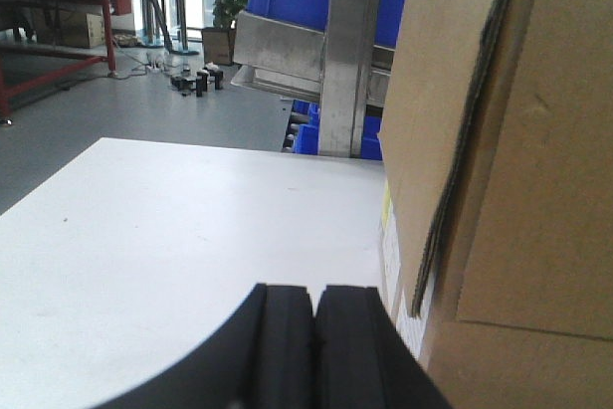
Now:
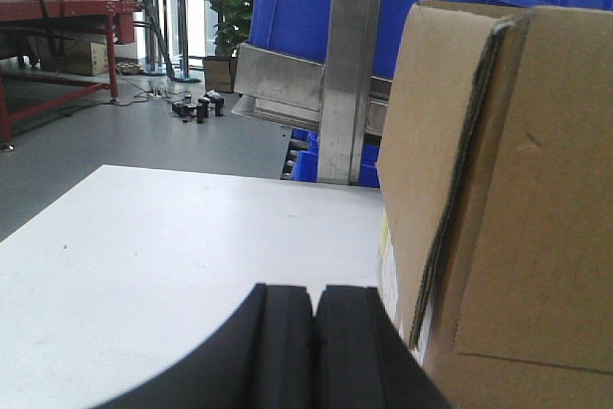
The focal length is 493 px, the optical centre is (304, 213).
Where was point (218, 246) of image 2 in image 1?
[218, 219]
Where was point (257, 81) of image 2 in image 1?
[256, 50]
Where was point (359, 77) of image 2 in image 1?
[361, 46]
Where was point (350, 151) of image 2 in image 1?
[352, 123]
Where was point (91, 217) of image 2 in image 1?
[90, 190]
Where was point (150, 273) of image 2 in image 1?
[151, 245]
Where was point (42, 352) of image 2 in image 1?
[43, 324]
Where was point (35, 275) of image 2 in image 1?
[35, 247]
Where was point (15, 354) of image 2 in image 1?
[16, 326]
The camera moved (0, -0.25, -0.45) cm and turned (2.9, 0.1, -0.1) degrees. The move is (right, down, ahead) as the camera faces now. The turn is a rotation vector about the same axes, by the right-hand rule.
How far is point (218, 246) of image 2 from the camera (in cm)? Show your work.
In image 1: (218, 219)
Lens distortion: small
Without the rotation = (218, 219) rotated by (-2.9, -0.1, 0.1) degrees = (217, 244)
Shift in y = 244 − 246 = -2 px, too small to triangulate
Depth by eye ≈ 54.0 cm
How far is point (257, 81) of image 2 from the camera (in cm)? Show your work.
In image 1: (256, 50)
Lens distortion: small
Without the rotation = (256, 50) rotated by (-2.9, -0.1, 0.1) degrees = (256, 77)
Shift in y = 77 − 81 = -4 px, too small to triangulate
Depth by eye ≈ 73.9 cm
